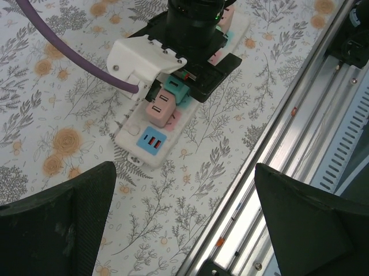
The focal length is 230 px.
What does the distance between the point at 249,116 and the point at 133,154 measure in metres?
0.198

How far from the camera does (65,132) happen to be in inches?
14.30

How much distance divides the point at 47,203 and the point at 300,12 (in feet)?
1.696

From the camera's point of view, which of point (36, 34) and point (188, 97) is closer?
point (188, 97)

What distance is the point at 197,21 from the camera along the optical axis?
22.8cm

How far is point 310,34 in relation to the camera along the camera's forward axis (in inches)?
16.44

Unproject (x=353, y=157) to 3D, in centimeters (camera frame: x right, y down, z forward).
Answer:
(28.0, 3.1, 36.6)

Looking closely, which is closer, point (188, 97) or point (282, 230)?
point (282, 230)

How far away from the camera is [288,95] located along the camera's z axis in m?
0.389

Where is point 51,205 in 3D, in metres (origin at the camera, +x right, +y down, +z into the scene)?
(-0.047, 0.024, 0.080)

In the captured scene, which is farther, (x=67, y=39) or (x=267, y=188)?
(x=67, y=39)

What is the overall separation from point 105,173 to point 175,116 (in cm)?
22.0

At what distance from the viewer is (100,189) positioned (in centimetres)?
12.4

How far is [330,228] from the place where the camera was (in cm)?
6.9

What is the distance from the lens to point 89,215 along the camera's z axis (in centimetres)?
11.0

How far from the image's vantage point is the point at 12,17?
408mm

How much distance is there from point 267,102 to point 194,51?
7.32 inches
